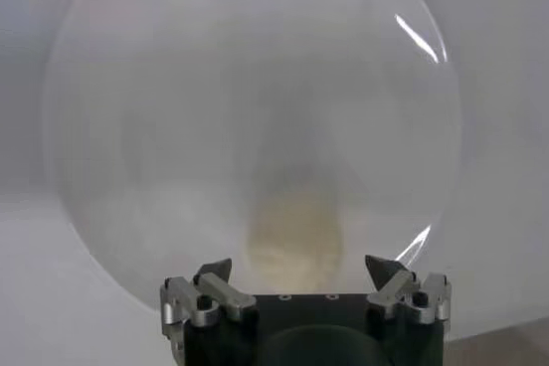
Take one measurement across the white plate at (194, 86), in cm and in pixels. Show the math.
Physical span ≈ 32.5 cm
Edge pixels: (46, 153), (458, 153)
Span in pixels = 458 - 46 = 412 px
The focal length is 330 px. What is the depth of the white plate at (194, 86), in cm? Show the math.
Distance = focal length × physical span / span in pixels = 330 × 32.5 / 412 = 26.0 cm
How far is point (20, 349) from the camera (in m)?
0.238
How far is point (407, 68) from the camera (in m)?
0.274
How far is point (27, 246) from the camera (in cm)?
23.1
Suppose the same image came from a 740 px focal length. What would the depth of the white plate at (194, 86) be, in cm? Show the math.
Distance = focal length × physical span / span in pixels = 740 × 32.5 / 412 = 58.4 cm
